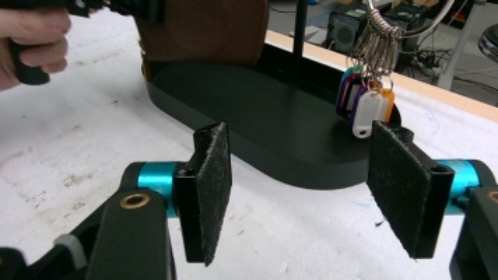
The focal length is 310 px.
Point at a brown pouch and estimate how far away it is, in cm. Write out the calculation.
Location: (210, 31)
Edges: (139, 30), (265, 30)
Apparent size = 265 - 139 = 126 px
Physical size ≈ 10.5 cm
Distance from the camera = focal length × physical size / apparent size = 310 × 10.5 / 126 = 25.8 cm
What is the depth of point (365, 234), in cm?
22.1
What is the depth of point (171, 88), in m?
0.354
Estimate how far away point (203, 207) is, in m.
0.082
